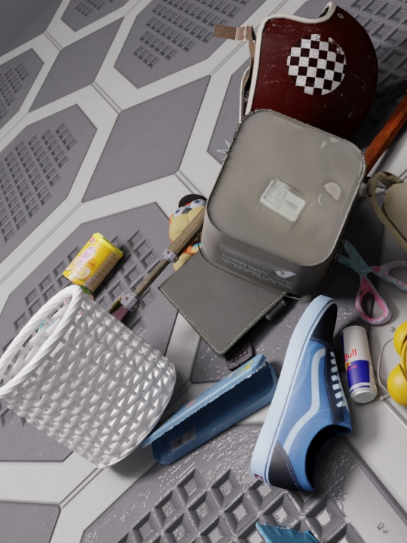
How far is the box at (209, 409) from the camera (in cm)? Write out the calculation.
Edges: (153, 454), (275, 370)
True size: about 20.0 cm
Size in pixels = sqrt((275 - 153)^2 + (454 - 370)^2) = 148 px
Focal length: about 690 px
Distance = focal length * true size / size in pixels = 690 * 20.0 / 148 = 93.2 cm
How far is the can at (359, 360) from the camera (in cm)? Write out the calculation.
Edges: (352, 325), (365, 403)
True size: about 9.6 cm
Size in pixels = sqrt((365 - 352)^2 + (403 - 325)^2) = 79 px
Distance = focal length * true size / size in pixels = 690 * 9.6 / 79 = 83.8 cm
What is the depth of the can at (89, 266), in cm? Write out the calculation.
Edges: (109, 240), (74, 284)
True size: about 10.5 cm
Size in pixels = sqrt((109 - 74)^2 + (284 - 240)^2) = 56 px
Distance = focal length * true size / size in pixels = 690 * 10.5 / 56 = 129.4 cm
